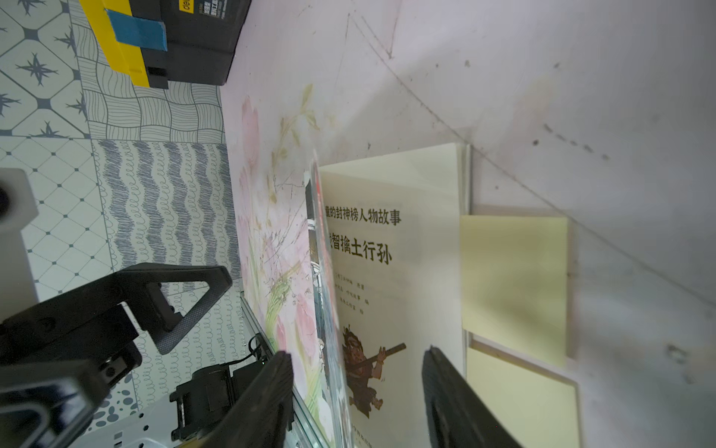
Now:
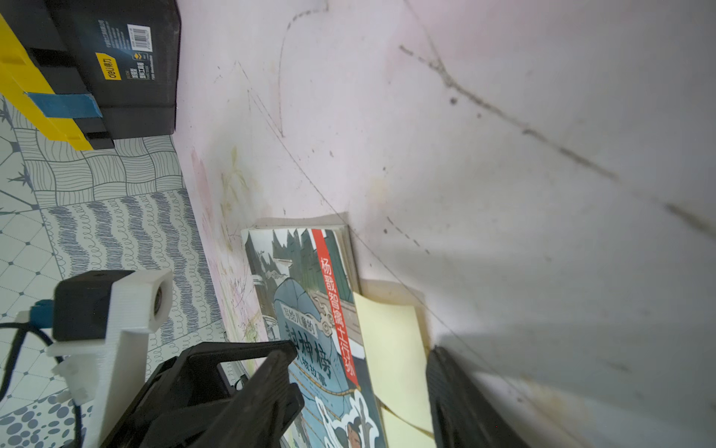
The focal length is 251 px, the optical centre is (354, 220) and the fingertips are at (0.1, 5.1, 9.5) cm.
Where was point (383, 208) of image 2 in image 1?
[541, 114]
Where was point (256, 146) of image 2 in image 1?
[345, 77]
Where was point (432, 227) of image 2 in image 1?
[624, 124]
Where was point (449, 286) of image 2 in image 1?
[631, 195]
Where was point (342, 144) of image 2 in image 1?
[490, 48]
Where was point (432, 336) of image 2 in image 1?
[579, 259]
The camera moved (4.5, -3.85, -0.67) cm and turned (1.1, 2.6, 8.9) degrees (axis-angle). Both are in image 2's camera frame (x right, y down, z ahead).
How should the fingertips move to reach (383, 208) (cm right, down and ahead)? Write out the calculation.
Match in image 1: (541, 114)
Lens distortion: small
Without the rotation = (541, 114) rotated by (-1.1, -2.6, -8.9) degrees = (505, 97)
Parallax in x = 505 - 383 = 122 px
Pixels from centre = 505 - 354 = 151 px
Depth = (focal length × move right - pixels from centre × move ahead) / parallax = (251 × 4.5 - 151 × (-0.67)) / 122 = (1129.5 - (-101.17)) / 122 = 1230.67 / 122 = 10.1 cm
Right of the camera = (x - centre x) × depth / focal length = (383 - 354) × 10.1 / 251 = 1.2 cm
Down from the camera = (y - centre y) × depth / focal length = (208 - 220) × 10.1 / 251 = -0.5 cm
From the fingertips = (right, down, depth) - fingertips = (1.2, -0.5, 10.1) - (0.1, 5.1, 9.5) = (1.1, -5.6, 0.6) cm
Is that point where the fingertips would close? no
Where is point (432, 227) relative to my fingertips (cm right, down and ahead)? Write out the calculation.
Match in image 1: (624, 124)
Lens distortion: small
Without the rotation = (624, 124) rotated by (-1.1, -2.6, -8.9) degrees = (582, 96)
Parallax in x = 582 - 432 = 150 px
Pixels from centre = 582 - 354 = 228 px
Depth = (focal length × move right - pixels from centre × move ahead) / parallax = (251 × 4.5 - 228 × (-0.67)) / 150 = (1129.5 - (-152.76)) / 150 = 1282.26 / 150 = 8.5 cm
Right of the camera = (x - centre x) × depth / focal length = (432 - 354) × 8.5 / 251 = 2.6 cm
Down from the camera = (y - centre y) × depth / focal length = (227 - 220) × 8.5 / 251 = 0.2 cm
From the fingertips = (right, down, depth) - fingertips = (2.6, 0.2, 8.5) - (0.1, 5.1, 9.5) = (2.5, -4.9, -1.0) cm
Is that point where the fingertips would close? no
